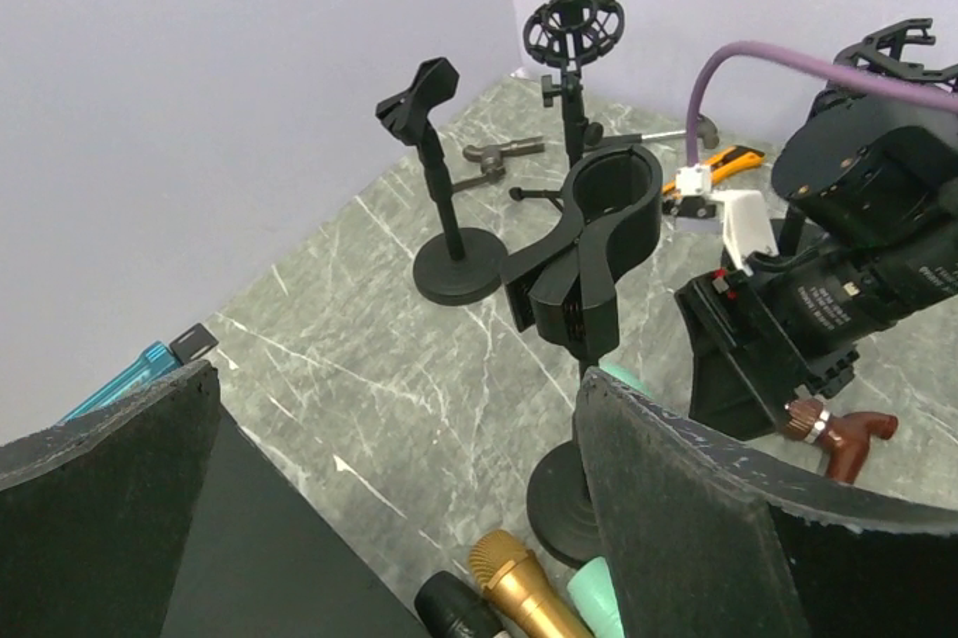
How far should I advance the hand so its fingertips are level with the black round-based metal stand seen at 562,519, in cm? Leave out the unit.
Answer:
8.9
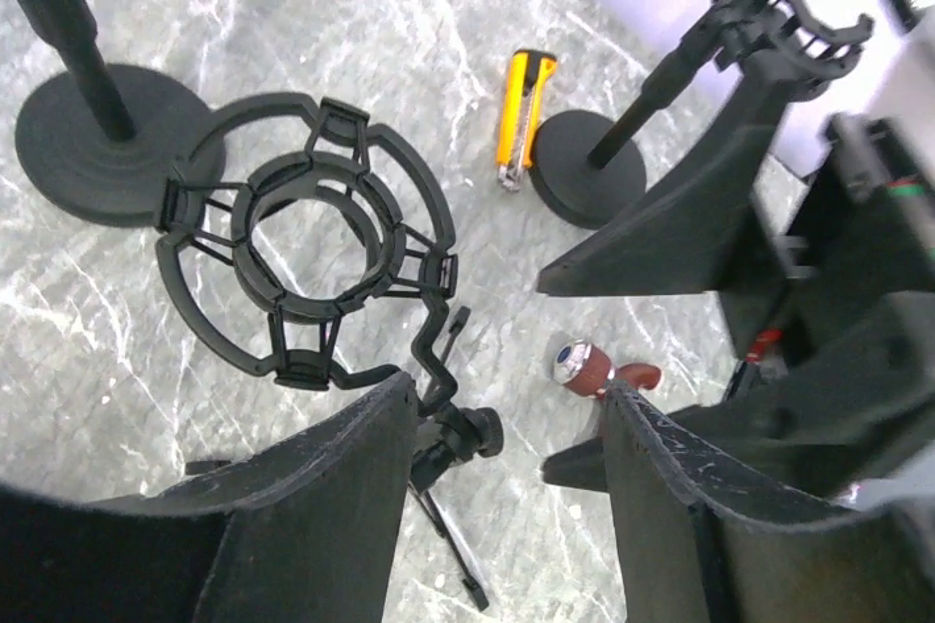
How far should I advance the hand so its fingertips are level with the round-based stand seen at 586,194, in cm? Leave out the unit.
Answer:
30.0
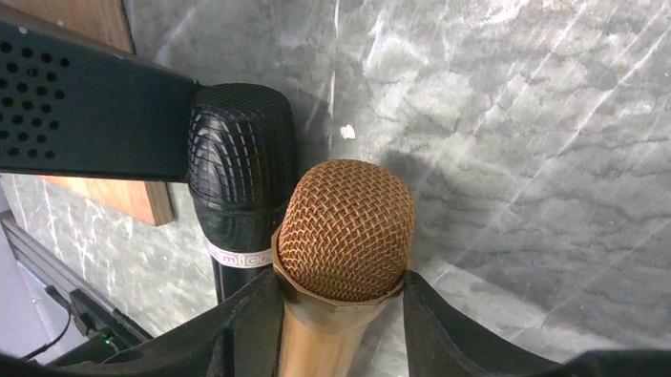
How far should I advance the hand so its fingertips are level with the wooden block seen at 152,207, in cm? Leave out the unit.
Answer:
9.3
